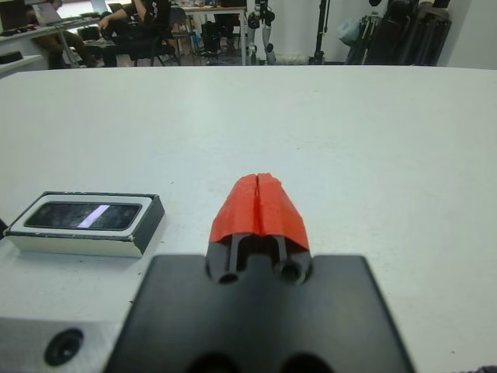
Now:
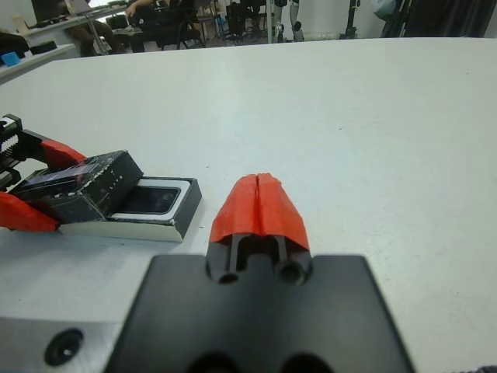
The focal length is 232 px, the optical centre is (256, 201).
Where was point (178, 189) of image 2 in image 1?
[140, 206]
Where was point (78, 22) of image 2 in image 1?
[47, 32]
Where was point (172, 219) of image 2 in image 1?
[130, 235]
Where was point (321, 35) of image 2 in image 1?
[292, 57]
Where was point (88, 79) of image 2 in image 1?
[54, 92]
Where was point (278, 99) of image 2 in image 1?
[243, 119]
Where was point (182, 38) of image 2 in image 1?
[157, 53]
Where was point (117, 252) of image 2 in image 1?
[75, 269]
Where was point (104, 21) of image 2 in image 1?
[75, 32]
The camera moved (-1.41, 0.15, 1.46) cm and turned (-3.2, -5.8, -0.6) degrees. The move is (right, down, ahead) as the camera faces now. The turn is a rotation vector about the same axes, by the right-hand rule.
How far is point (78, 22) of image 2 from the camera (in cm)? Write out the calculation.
Same point in image 1: (47, 32)
Lens distortion: too large to triangulate
Depth ≈ 207.1 cm
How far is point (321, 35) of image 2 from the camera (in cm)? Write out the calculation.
Same point in image 1: (292, 57)
Lens distortion: small
With the camera's turn undone = (292, 57) rotated by (3.2, 5.8, 0.6) degrees = (320, 35)
Parallax in x = 320 − 321 = -1 px, too small to triangulate
Depth ≈ 272.9 cm
